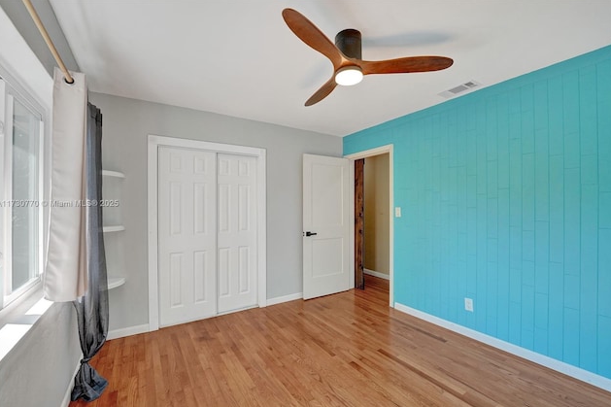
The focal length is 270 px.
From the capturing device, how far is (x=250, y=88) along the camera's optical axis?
2.55m

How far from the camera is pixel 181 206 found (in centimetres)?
301

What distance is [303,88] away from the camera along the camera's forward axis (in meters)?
2.54

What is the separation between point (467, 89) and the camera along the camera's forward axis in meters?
2.60

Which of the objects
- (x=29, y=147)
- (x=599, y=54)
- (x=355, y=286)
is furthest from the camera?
(x=355, y=286)

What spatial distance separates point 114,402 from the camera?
1.78 meters

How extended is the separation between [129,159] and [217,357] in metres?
2.10

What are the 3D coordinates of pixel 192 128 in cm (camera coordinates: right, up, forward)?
(-130, 86, 306)

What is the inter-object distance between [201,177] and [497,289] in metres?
3.28

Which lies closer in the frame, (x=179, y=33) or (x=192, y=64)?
(x=179, y=33)

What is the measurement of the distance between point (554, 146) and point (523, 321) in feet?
4.93

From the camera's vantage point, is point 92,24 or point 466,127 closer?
point 92,24

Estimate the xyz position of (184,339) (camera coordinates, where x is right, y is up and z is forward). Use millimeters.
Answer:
(-1202, -1345, 2633)

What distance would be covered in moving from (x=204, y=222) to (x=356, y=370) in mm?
2194

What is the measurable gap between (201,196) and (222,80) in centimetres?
136

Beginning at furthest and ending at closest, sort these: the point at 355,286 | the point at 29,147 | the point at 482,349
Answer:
the point at 355,286 > the point at 482,349 > the point at 29,147

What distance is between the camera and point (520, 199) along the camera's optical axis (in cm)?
235

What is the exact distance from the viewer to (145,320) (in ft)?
9.10

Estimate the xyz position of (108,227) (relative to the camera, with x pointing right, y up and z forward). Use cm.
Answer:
(-180, -22, 242)

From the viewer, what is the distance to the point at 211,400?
1811 millimetres

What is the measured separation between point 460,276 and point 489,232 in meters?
0.55

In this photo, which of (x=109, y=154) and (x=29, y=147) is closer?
(x=29, y=147)

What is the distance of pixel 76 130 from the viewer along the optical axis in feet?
4.84
